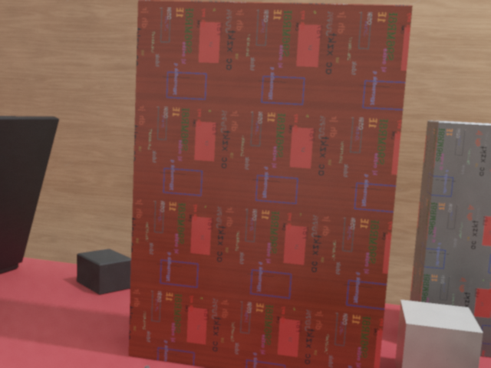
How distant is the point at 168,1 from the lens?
41.5 cm

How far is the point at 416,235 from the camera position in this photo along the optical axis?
0.54 m

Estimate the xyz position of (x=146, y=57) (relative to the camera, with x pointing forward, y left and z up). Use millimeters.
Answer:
(423, 75, 97)

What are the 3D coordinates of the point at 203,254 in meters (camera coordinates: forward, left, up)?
(0.434, 0.033, -0.055)

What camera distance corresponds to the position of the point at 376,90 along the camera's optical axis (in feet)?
1.29

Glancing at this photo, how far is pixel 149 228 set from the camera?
1.444ft

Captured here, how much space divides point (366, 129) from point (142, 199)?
0.18 metres

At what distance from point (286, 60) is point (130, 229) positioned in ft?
1.98

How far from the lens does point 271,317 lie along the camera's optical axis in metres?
0.43

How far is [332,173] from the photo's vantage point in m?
0.41

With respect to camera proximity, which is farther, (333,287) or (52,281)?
(52,281)

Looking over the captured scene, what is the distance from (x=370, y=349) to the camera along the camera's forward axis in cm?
41.8

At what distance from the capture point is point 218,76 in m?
0.41

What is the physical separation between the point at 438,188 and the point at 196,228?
21.3cm

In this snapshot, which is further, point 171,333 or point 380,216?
point 171,333

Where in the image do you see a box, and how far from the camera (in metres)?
(265, 181), 0.418 metres

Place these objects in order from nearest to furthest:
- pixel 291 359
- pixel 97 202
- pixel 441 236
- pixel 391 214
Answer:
pixel 391 214, pixel 291 359, pixel 441 236, pixel 97 202

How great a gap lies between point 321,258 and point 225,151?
10.8 cm
